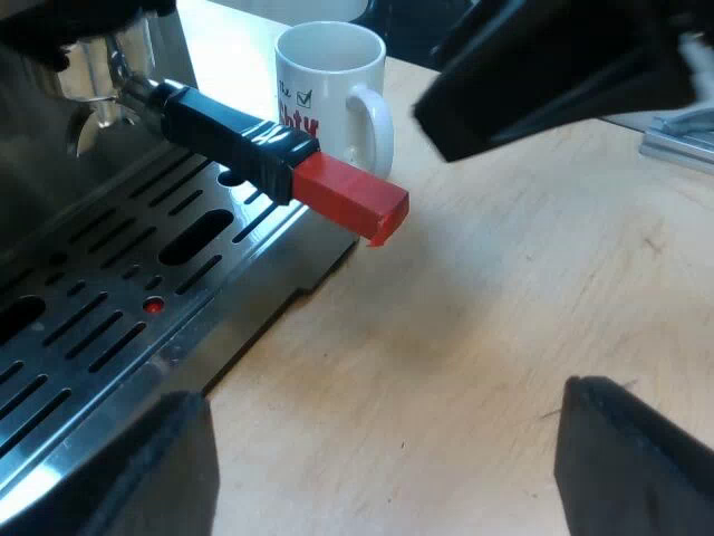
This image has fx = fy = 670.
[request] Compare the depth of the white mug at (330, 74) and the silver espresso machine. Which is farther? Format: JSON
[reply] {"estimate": "white mug"}
